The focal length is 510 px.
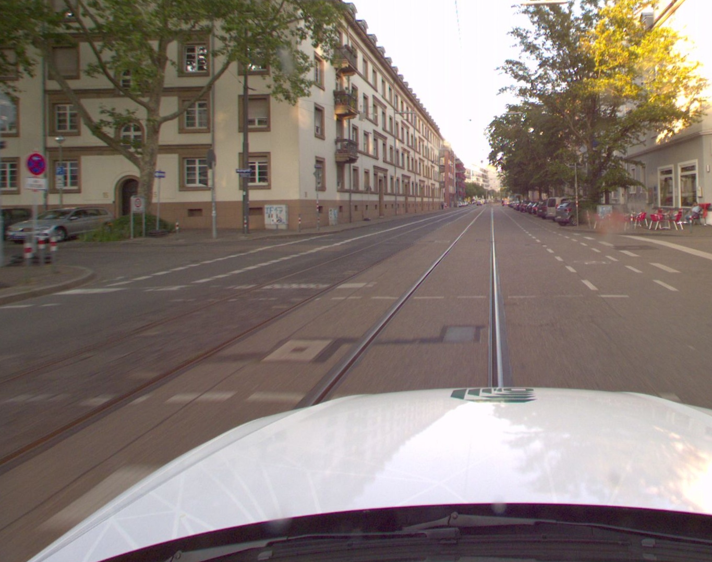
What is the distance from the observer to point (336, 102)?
3444 cm

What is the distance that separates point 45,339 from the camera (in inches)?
289

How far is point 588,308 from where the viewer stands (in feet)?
21.9

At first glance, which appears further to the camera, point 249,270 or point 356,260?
point 356,260

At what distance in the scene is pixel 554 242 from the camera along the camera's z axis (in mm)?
16500

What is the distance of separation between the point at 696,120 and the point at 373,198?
98.5 ft

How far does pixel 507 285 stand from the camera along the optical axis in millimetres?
8709

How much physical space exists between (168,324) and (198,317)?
378 millimetres

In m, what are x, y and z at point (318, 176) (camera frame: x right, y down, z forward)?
(-1.85, -5.58, 28.03)

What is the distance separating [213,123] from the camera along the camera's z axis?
29.8 metres

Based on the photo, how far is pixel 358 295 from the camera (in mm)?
8732

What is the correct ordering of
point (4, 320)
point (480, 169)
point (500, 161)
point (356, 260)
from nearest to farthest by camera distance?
1. point (4, 320)
2. point (356, 260)
3. point (480, 169)
4. point (500, 161)

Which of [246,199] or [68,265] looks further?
[246,199]

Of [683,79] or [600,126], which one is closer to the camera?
[683,79]

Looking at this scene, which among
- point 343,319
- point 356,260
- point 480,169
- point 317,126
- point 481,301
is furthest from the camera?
point 480,169

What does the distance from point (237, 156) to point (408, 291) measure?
23.1 metres

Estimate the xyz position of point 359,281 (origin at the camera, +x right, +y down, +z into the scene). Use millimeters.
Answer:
(146, 2, 10262)

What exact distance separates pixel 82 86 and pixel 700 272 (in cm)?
3291

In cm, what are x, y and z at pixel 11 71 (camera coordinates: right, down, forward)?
(-1596, -1012, 2783)

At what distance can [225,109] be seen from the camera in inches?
1163

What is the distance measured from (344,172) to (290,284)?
27.7m

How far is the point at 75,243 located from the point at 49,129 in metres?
12.0

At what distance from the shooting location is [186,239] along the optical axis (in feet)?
81.4
